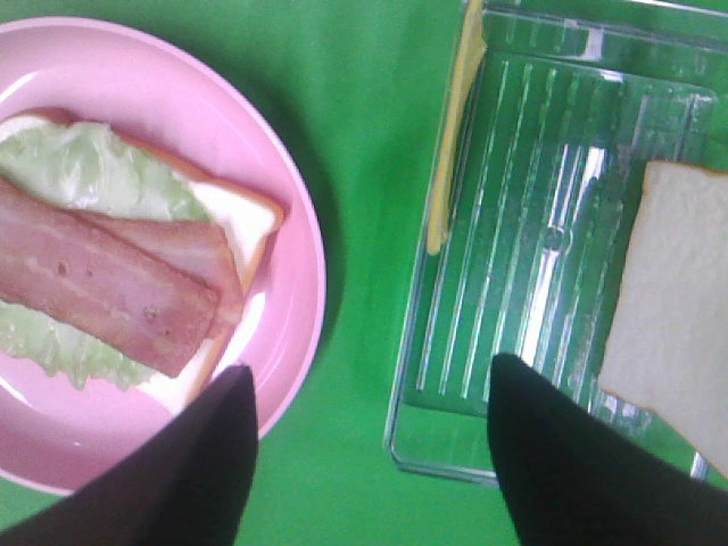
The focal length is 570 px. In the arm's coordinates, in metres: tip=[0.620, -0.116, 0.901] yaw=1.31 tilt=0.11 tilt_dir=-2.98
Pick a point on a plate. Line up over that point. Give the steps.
Plate: at (105, 71)
Spot straight below the gripper: (372, 230)
Error right in the image ≈ -0.119 m
Error up in the image ≈ 0.071 m
Image right, in the arm's axes = (cos(yaw), sin(yaw)) = (cos(1.31), sin(1.31)) = (0.258, 0.966)
Image up, in the arm's axes = (-sin(yaw), cos(yaw)) = (-0.966, 0.258)
Move = error right × image right + error up × image up = -0.119 × (0.258, 0.966) + 0.071 × (-0.966, 0.258) = (-0.099, -0.097) m
Goal = tip + move = (0.620, -0.116) + (-0.099, -0.097) = (0.521, -0.213) m
Distance to move = √((-0.099)² + (-0.097)²) = 0.139 m
Lined up to begin with (within 0.02 m)? 0.139 ≥ 0.02, so no
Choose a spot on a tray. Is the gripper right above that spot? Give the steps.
Tray: at (582, 96)
Spot straight below the gripper: (372, 230)
Error right in the image ≈ 0.097 m
Error up in the image ≈ 0.063 m
Image right, in the arm's axes = (cos(yaw), sin(yaw)) = (cos(1.31), sin(1.31)) = (0.258, 0.966)
Image up, in the arm's axes = (-sin(yaw), cos(yaw)) = (-0.966, 0.258)
Move = error right × image right + error up × image up = 0.097 × (0.258, 0.966) + 0.063 × (-0.966, 0.258) = (-0.036, 0.110) m
Goal = tip + move = (0.620, -0.116) + (-0.036, 0.110) = (0.584, -0.006) m
Distance to move = √((-0.036)² + 0.110²) = 0.116 m
Lined up (within 0.02 m)? 0.116 ≥ 0.02, so no
